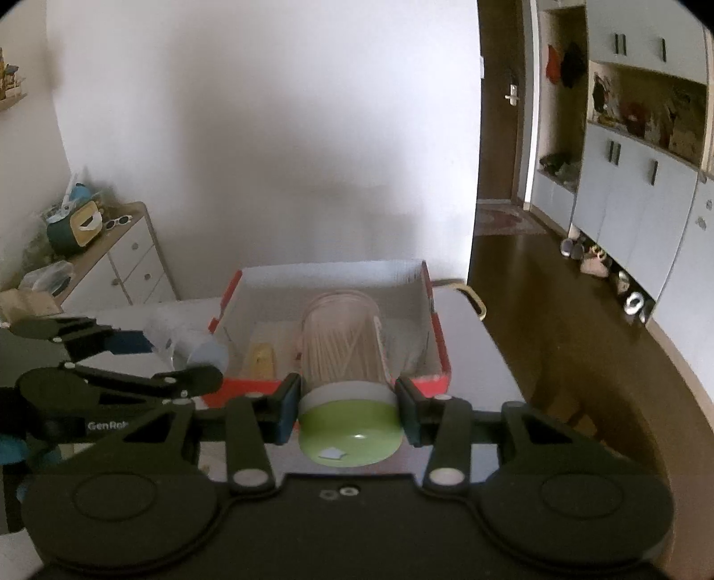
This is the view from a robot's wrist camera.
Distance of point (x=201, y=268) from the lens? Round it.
1.3 m.
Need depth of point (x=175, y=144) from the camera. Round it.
1.0 m.
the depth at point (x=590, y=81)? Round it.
1.4 m.
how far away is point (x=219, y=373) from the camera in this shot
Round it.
0.2 m.
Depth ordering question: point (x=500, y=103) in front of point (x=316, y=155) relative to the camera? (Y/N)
N.
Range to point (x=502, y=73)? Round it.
2.0 m.
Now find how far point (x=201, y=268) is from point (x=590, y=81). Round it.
2.6 m.
